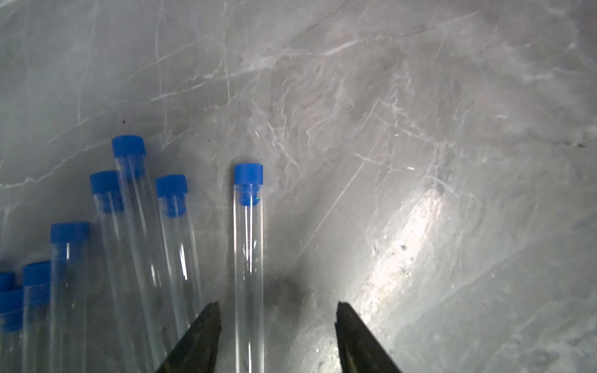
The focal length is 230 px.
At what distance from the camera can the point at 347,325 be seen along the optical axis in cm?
8.4

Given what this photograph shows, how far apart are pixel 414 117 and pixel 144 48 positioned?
16.3 centimetres

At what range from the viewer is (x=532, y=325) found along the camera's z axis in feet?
0.40

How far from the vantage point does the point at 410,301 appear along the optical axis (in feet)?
0.40

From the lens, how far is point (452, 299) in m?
0.12

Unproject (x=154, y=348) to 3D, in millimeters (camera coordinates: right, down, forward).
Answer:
(-79, 83, 122)

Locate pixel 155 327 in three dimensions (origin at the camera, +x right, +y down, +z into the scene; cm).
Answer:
(-7.9, 7.3, 12.3)

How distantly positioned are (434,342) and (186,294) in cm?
13.2

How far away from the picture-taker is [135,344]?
122 mm

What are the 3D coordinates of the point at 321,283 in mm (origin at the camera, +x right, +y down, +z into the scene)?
(12, 48, 124)

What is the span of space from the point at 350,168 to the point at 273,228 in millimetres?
52

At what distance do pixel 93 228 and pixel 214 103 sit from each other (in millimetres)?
97

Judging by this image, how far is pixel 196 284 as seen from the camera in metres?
0.12

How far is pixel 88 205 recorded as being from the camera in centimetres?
12.7

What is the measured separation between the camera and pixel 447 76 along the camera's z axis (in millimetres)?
130

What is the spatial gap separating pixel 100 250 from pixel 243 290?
0.09 m

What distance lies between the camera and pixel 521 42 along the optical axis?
13.1cm

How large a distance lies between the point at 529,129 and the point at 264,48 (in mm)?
150
